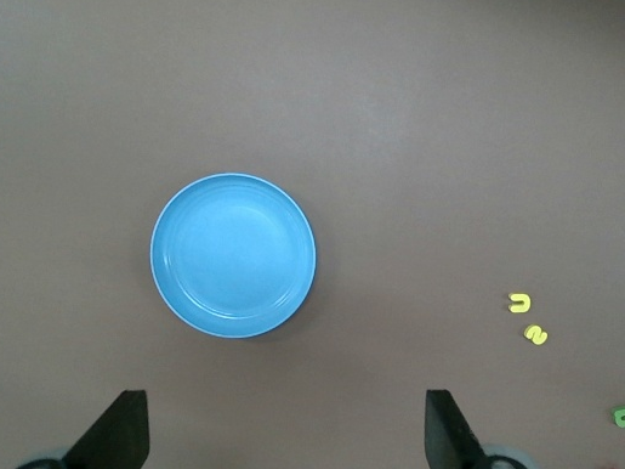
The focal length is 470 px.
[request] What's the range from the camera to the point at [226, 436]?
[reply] About 61.2cm.
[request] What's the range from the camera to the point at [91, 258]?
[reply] About 59.3cm.
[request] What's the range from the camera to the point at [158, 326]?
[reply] About 59.9cm.
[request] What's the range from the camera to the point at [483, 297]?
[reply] About 58.2cm.
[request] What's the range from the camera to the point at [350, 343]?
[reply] About 59.4cm.
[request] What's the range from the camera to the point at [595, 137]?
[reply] About 55.6cm.
